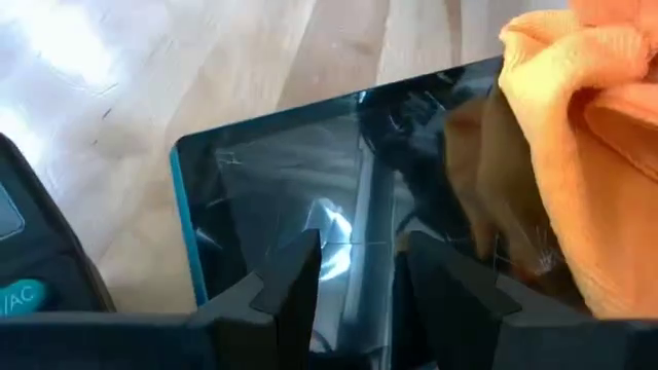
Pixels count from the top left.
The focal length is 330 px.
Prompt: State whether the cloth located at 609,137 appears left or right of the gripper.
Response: right

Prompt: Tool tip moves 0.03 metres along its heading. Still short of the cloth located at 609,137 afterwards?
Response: Yes

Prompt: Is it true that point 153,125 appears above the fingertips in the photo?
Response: Yes

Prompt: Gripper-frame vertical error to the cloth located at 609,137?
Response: Up 0.027 metres

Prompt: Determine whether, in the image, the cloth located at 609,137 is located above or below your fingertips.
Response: Above

